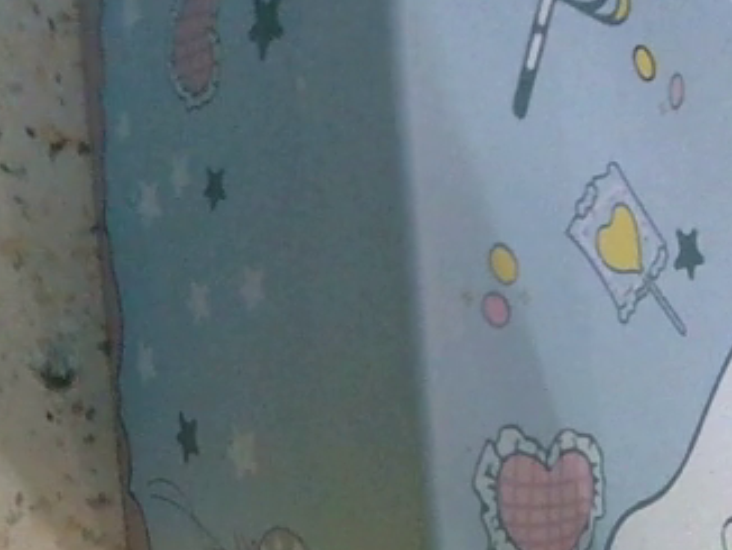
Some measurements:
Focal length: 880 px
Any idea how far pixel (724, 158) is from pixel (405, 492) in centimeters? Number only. 5.6
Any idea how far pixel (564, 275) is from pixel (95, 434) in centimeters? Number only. 8.1
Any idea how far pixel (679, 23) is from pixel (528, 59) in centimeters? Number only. 2.5
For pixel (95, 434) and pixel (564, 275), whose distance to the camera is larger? pixel (95, 434)
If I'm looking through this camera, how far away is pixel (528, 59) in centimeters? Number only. 8.3
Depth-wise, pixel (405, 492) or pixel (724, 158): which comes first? pixel (405, 492)
